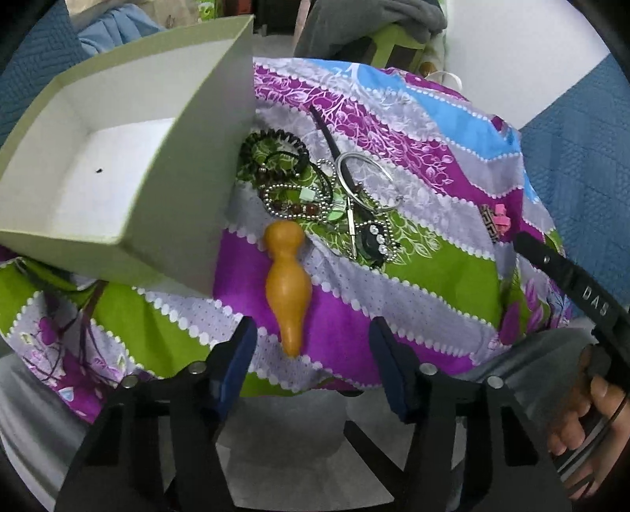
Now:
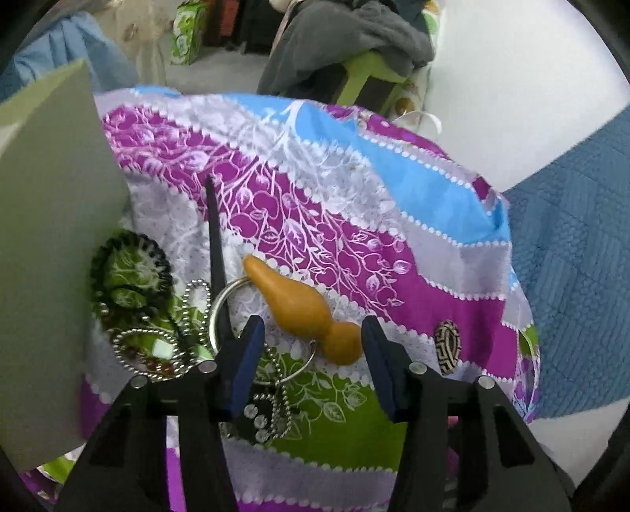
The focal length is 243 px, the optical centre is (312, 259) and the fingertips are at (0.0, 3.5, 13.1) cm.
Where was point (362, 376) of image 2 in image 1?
[436, 228]
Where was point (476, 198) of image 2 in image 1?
[493, 126]
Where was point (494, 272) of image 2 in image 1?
[513, 174]
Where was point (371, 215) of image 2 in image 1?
[421, 132]
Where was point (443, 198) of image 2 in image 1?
[468, 126]
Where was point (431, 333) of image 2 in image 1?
[476, 203]
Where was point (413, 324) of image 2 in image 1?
[462, 195]
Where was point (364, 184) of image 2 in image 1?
[413, 113]
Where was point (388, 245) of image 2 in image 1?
[436, 147]
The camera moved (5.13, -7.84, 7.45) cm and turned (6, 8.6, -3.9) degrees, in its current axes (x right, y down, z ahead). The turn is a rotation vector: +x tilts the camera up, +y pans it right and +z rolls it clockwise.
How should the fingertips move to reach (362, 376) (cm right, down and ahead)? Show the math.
In image 1: (436, 228)
Lens distortion: too large to triangulate
Depth by eye ≈ 14.8 cm
Right of the camera ≈ 3.4 cm
Down from the camera ≈ 7.9 cm
From the fingertips = (right, down, depth) − fingertips = (3.4, 7.9, 14.8) − (0.0, 3.5, 13.1) = (3.4, 4.4, 1.7) cm
Would the fingertips close on that exact spot? no
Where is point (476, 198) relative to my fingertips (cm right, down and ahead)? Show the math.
In image 1: (493, 126)
Lens distortion: too large to triangulate
Depth by eye ≈ 21.5 cm
Right of the camera ≈ 18.0 cm
Down from the camera ≈ -6.7 cm
From the fingertips = (right, down, depth) − fingertips = (18.0, -6.7, 21.5) − (0.0, 3.5, 13.1) = (18.0, -10.2, 8.4) cm
Would the fingertips close on that exact spot? no
